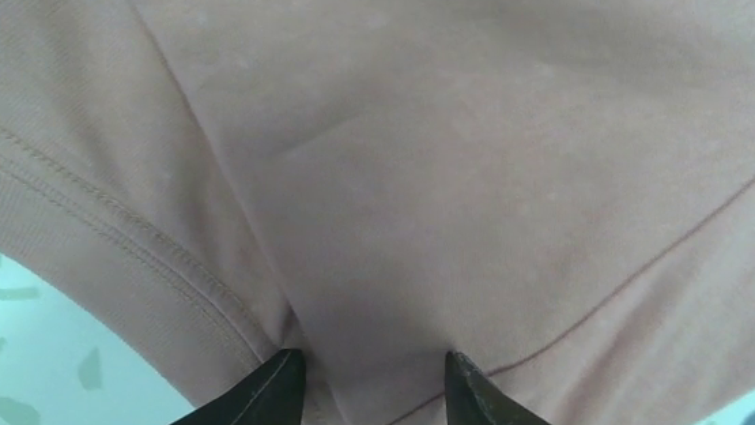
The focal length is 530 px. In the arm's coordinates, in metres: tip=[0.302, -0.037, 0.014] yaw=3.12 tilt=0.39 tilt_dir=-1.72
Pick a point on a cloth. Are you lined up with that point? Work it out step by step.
Cloth: at (539, 158)
Spot straight below the gripper: (372, 350)
Error right in the picture ≈ 0.043 m
Error up in the picture ≈ 0.055 m
Picture right, in the arm's axes = (cos(yaw), sin(yaw)) = (cos(3.12), sin(3.12)) = (-1.000, 0.022)
Picture up, in the arm's axes = (-sin(yaw), cos(yaw)) = (-0.022, -1.000)
Move = error right * picture right + error up * picture up = 0.043 * (-1.000, 0.022) + 0.055 * (-0.022, -1.000) = (-0.044, -0.054) m
New position = tip + move = (0.302, -0.037) + (-0.044, -0.054) = (0.258, -0.091) m
Distance to move = sqrt((-0.044)^2 + (-0.054)^2) = 0.070 m
Lined up (within 0.02 m)? 0.070 >= 0.02, so no
